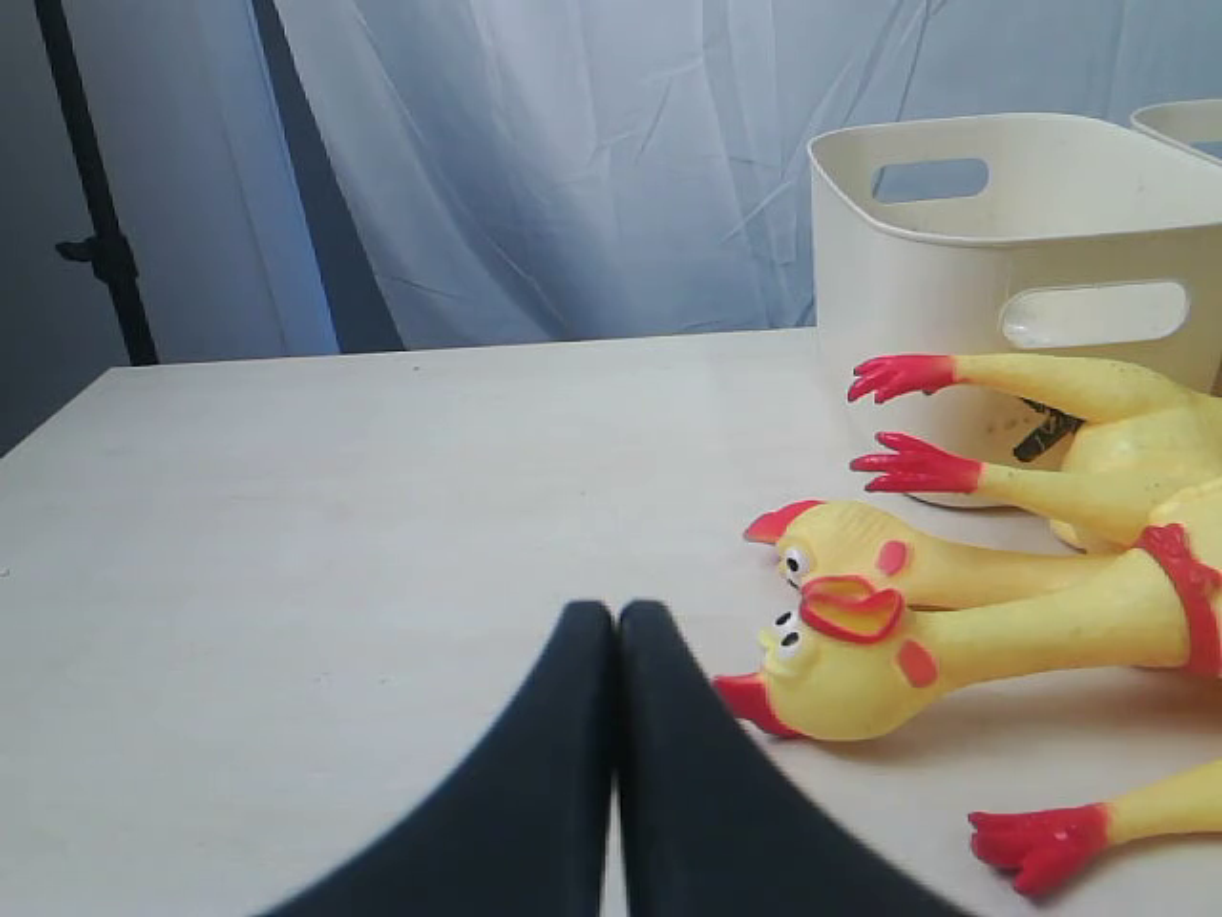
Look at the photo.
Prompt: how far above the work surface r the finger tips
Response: 7.7 inches

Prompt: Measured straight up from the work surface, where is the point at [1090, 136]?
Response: 5.5 inches

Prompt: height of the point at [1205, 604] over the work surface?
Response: 2.6 inches

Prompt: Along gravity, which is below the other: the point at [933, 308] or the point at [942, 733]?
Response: the point at [942, 733]

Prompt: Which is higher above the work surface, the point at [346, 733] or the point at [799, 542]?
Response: the point at [799, 542]

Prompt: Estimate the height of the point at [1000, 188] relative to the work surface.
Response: 3.9 inches

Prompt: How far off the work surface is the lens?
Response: 11.0 inches

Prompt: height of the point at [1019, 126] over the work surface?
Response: 5.5 inches

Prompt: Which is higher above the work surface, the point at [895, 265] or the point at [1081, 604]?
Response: the point at [895, 265]

